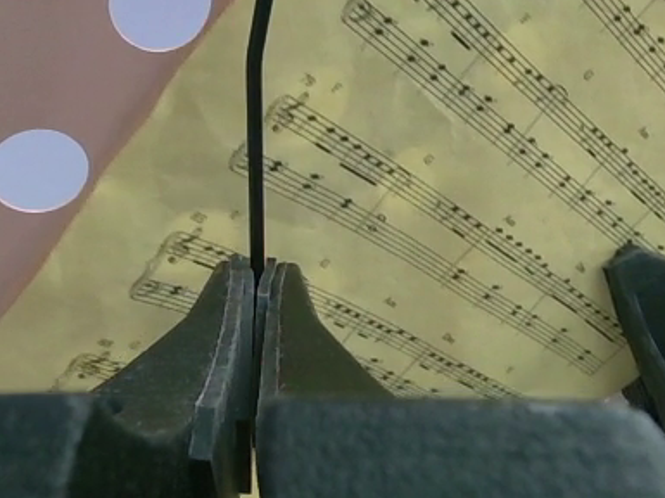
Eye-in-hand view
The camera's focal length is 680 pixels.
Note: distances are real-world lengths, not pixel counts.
1. I'd like to know the distance between the spot at (391, 177) and the spot at (97, 14).
90 millimeters
2. Find the distance between the spot at (607, 142) and the camera.
209 millimeters
3. I'd like the distance from the camera to the spot at (593, 286).
236 millimeters
4. Is the gap between the camera and the spot at (425, 223) smaller than 500 millimeters? True or false?
true
5. Looking at this photo, is the spot at (97, 14) farther from the camera than the spot at (610, 87)? True or false?
false
6. What is the distance between the spot at (334, 101) and the spot at (607, 142), measured point to point?
90 millimeters
7. At what distance from the camera does the spot at (334, 101) appear?
174 millimeters
8. Quick one: depth of the spot at (391, 177)?
192 millimeters
